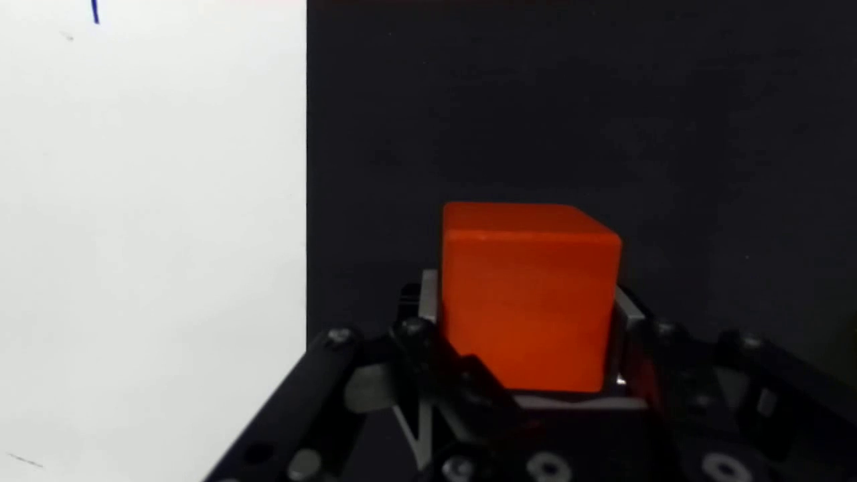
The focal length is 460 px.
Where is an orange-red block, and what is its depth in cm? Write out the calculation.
Location: (531, 253)
Edges: (442, 293), (612, 300)
Size in pixels = sqrt((612 - 442)^2 + (300 - 293)^2) = 170 px
Actual size ≈ 5.3 cm
Distance = focal length * actual size / size in pixels = 460 * 5.3 / 170 = 14.3 cm
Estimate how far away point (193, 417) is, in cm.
25.7
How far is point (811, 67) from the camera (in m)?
0.216
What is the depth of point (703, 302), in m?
0.234
